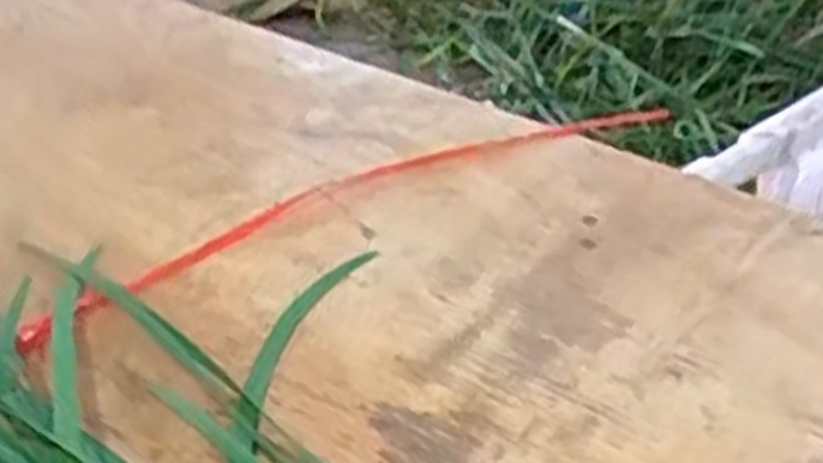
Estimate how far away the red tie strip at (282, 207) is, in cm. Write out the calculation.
Edges: (14, 347), (661, 108)
Physical size: about 29.9 cm
Size in pixels = sqrt((661 - 14)^2 + (347 - 108)^2) = 690 px
Focal length: about 1180 px
Depth = focal length * physical size / size in pixels = 1180 * 29.9 / 690 = 51.1 cm
